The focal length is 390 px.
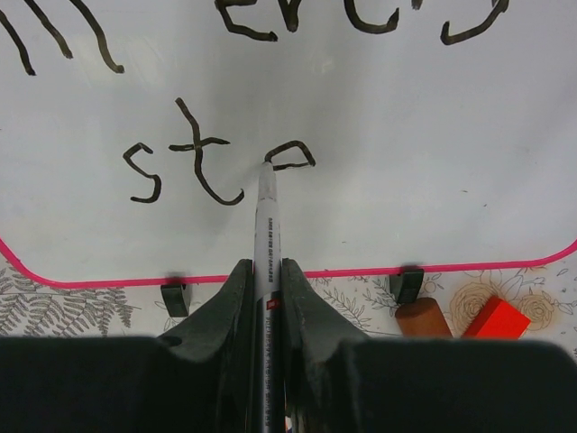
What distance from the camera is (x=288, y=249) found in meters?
0.23

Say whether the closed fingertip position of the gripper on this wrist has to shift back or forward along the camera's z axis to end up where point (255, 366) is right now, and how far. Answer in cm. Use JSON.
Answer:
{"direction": "back", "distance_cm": 4.3}

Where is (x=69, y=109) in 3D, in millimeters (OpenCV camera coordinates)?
(-94, -46, 162)

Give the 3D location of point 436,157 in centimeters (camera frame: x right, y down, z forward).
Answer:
(7.1, -2.8, 19.1)

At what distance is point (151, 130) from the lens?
0.17 meters

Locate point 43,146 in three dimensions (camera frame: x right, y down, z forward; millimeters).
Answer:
(-114, -32, 174)

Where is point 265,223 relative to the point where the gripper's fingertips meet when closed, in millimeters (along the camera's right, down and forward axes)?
(-1, -17, 8)

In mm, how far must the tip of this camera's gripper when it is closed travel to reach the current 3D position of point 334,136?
70

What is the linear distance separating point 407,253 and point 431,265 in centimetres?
2.2

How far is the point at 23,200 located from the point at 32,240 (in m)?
0.03

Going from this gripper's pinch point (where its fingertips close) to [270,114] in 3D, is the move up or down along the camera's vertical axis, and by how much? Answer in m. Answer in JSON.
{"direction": "up", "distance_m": 0.064}

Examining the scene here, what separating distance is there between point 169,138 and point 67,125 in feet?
0.15

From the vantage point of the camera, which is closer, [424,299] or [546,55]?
[546,55]

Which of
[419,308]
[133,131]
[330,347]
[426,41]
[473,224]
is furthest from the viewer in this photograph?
[419,308]

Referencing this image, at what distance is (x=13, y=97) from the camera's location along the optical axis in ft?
0.51

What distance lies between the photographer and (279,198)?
0.20 meters

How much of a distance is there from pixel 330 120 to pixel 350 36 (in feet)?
0.12

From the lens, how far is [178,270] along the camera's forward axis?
0.799 ft

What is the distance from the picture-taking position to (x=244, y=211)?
211mm

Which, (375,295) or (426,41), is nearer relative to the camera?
(426,41)

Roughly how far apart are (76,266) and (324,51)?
194mm

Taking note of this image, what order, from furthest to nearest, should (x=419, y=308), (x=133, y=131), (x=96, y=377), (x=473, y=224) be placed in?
(x=419, y=308), (x=473, y=224), (x=133, y=131), (x=96, y=377)

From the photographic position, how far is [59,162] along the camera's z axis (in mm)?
181

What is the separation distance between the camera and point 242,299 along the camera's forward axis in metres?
0.10

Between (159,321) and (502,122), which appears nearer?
(502,122)

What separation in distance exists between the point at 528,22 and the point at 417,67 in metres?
0.04

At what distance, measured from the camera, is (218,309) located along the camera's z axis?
0.09m
